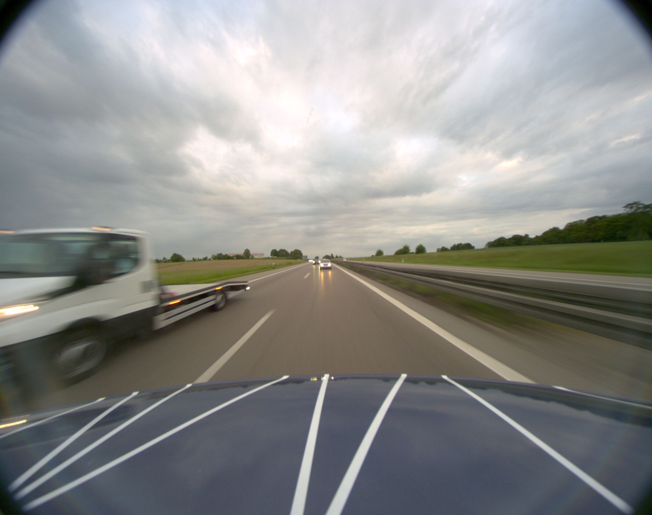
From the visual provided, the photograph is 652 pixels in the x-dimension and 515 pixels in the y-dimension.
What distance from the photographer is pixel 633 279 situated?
43.5 feet

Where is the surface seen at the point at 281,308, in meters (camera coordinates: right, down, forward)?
(-1.57, 1.64, 7.79)

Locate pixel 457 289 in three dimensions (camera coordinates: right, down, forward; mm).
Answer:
(6732, 1538, 11804)

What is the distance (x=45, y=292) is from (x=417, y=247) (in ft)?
264

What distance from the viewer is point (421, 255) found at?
6277cm

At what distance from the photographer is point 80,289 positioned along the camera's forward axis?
3130 mm

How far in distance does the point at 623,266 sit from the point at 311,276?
2365 centimetres

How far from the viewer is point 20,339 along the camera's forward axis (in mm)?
2591

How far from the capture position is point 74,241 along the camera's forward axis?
12.5 ft

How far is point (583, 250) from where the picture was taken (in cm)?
2350

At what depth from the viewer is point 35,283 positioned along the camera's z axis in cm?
316

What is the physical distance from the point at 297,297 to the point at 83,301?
7154 millimetres

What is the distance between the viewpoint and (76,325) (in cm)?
300

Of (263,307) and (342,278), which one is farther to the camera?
(342,278)

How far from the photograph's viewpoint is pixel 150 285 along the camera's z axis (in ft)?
14.1

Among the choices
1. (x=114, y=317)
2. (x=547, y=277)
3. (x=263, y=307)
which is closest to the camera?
(x=114, y=317)

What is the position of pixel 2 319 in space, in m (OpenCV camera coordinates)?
(-3.61, 0.67, 2.54)

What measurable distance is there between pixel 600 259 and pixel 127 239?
31463 mm

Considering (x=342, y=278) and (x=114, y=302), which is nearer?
(x=114, y=302)

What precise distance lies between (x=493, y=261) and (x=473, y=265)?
7.48ft

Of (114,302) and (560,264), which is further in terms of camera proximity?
(560,264)

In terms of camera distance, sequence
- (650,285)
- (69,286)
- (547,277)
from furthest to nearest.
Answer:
(547,277) → (650,285) → (69,286)

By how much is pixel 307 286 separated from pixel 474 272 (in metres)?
17.5
